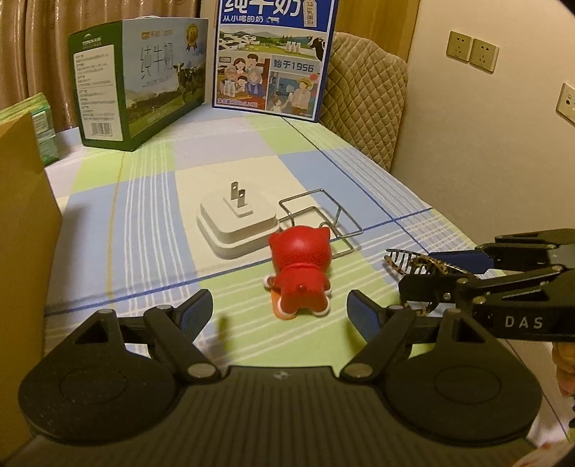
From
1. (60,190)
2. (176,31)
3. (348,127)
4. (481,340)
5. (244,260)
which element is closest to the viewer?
(481,340)

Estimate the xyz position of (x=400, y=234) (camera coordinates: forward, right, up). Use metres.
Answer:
(0.276, 0.131, -0.007)

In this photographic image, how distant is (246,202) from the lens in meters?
0.238

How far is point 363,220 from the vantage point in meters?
0.286

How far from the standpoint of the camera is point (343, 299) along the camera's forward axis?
20.5 cm

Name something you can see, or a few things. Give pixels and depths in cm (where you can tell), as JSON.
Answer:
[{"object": "white plug adapter", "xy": [237, 223], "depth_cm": 21.8}, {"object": "bent wire stand", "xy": [338, 213]}, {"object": "checked cloth", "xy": [151, 201], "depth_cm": 26.9}, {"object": "red cat figurine", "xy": [300, 269], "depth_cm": 18.3}]

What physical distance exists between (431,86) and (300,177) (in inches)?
26.86

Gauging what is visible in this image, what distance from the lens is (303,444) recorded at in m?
0.037

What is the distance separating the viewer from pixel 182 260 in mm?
215

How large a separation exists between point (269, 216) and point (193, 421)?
194 mm

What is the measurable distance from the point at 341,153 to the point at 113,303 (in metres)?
0.371

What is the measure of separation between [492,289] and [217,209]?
0.686 ft

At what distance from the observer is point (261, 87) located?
1.568ft

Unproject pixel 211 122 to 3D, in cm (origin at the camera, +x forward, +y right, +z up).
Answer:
(45.3, -12.7, 19.3)

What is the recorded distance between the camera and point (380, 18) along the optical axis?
559mm

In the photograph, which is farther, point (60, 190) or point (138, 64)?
point (138, 64)

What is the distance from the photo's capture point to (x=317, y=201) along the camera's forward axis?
303mm
